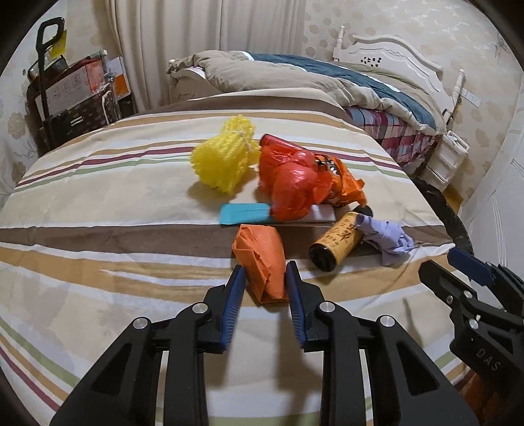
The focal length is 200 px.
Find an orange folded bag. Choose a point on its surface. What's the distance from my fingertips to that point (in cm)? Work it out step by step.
Where the fingertips would meet: at (262, 272), depth ~ 13.1 cm
Orange folded bag: at (262, 259), depth ~ 11.9 cm
Forward = object depth - fingertip depth = 11.9 - 13.1 = -1.2 cm
Right of the fingertips ~ 0.0 cm
Down from the fingertips ~ -1.1 cm
Distance = sqrt(forward**2 + right**2 + down**2) = sqrt((-1.2)**2 + 0.0**2 + (-1.1)**2) = 1.6 cm
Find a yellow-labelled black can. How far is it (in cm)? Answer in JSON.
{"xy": [337, 241], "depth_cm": 12.8}
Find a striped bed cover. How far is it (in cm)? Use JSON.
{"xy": [98, 203], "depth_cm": 15.8}
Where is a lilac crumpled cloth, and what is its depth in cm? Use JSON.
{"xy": [386, 234], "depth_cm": 13.1}
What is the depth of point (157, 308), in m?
0.108
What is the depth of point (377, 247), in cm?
14.1
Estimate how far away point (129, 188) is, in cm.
17.5
